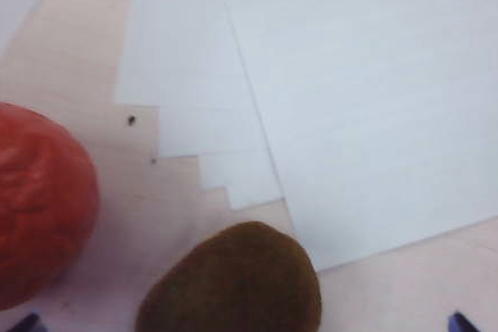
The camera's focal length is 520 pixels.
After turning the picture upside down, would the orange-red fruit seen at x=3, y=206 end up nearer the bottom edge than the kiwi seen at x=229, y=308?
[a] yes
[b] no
a
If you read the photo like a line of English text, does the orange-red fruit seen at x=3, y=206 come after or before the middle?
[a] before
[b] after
a
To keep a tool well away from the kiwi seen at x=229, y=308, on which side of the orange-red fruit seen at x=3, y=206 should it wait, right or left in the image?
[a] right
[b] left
b
